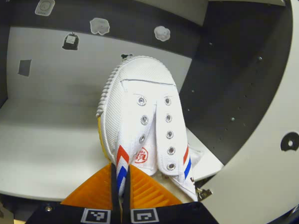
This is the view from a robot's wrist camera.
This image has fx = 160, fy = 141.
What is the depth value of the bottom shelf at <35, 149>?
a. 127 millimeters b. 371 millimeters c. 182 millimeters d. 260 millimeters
c
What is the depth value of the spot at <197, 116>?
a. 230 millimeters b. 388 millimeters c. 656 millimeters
b
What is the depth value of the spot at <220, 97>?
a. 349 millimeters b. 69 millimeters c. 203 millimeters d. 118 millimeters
a
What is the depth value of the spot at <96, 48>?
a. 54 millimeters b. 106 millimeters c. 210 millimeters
c
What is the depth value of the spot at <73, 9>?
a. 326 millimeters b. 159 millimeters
b
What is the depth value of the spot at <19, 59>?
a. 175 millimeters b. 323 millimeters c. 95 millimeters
a
